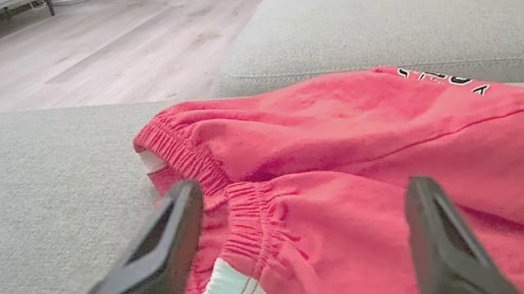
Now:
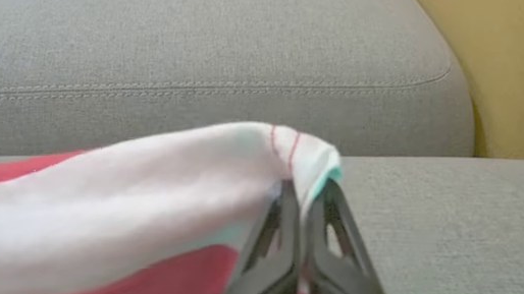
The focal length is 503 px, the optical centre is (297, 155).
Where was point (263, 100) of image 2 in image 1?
[478, 69]
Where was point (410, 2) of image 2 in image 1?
out of view
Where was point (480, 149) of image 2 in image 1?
out of view
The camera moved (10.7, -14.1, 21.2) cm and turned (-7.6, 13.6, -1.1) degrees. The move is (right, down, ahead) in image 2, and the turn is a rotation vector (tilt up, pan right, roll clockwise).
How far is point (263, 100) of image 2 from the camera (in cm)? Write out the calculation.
In image 1: (478, 69)
Lens distortion: small
With the camera's turn undone = (478, 69) rotated by (7.6, -13.6, 1.1) degrees = (357, 7)
Disparity in x = 357 - 263 = 94 px
Pixels from centre = 357 - 297 = 60 px
Depth = (focal length × move right - pixels from centre × move ahead) / disparity = (503 × 10.7 - 60 × 21.2) / 94 = (5382.1 - 1272) / 94 = 4110.1 / 94 = 43.7 cm
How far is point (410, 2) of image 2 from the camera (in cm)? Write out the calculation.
In image 1: out of view, so can't triangulate
Depth ≈ 57.3 cm
